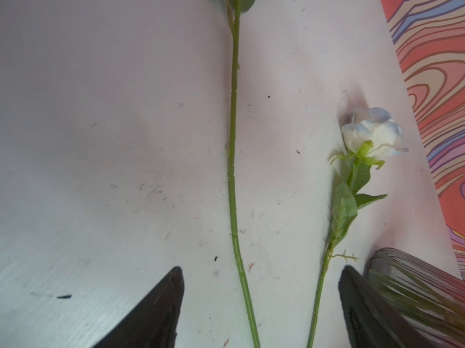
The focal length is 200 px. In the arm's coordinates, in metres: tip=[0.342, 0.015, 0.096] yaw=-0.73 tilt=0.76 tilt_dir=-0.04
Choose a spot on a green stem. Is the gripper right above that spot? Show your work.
Green stem: pixel (230, 151)
Spot straight below the gripper: (197, 231)
Error right in the image ≈ 0.028 m
Error up in the image ≈ 0.061 m
Image right, in the arm's axes = (cos(yaw), sin(yaw)) = (cos(-0.73), sin(-0.73)) = (0.745, -0.667)
Image up, in the arm's axes = (-sin(yaw), cos(yaw)) = (0.667, 0.745)
Move = error right × image right + error up × image up = 0.028 × (0.745, -0.667) + 0.061 × (0.667, 0.745) = (0.062, 0.027) m
Goal = tip + move = (0.342, 0.015) + (0.062, 0.027) = (0.404, 0.042) m
Distance to move = √(0.062² + 0.027²) = 0.068 m
Lined up (within 0.02 m)? 0.068 ≥ 0.02, so no
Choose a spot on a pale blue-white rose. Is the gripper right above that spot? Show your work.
Pale blue-white rose: pixel (372, 126)
Spot straight below the gripper: (197, 231)
Error right in the image ≈ 0.185 m
Error up in the image ≈ 0.090 m
Image right, in the arm's axes = (cos(yaw), sin(yaw)) = (cos(-0.73), sin(-0.73)) = (0.745, -0.667)
Image up, in the arm's axes = (-sin(yaw), cos(yaw)) = (0.667, 0.745)
Move = error right × image right + error up × image up = 0.185 × (0.745, -0.667) + 0.090 × (0.667, 0.745) = (0.198, -0.056) m
Goal = tip + move = (0.342, 0.015) + (0.198, -0.056) = (0.540, -0.041) m
Distance to move = √(0.198² + (-0.056)²) = 0.206 m
Lined up (within 0.02 m)? 0.206 ≥ 0.02, so no
